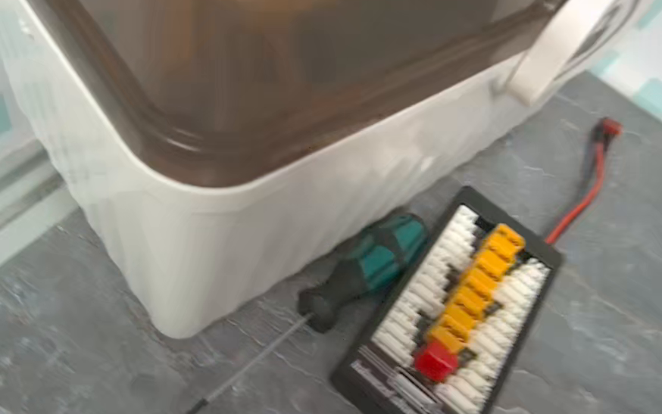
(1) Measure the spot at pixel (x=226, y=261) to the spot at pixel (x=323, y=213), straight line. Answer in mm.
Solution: 44 mm
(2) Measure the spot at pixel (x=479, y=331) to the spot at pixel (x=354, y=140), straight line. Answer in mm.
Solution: 158 mm
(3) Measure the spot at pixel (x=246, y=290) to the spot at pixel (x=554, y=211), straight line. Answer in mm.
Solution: 223 mm
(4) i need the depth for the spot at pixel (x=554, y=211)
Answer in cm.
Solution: 35.6 cm
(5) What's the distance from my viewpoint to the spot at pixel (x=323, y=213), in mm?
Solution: 196 mm
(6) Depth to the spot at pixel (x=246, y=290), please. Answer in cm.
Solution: 22.3 cm
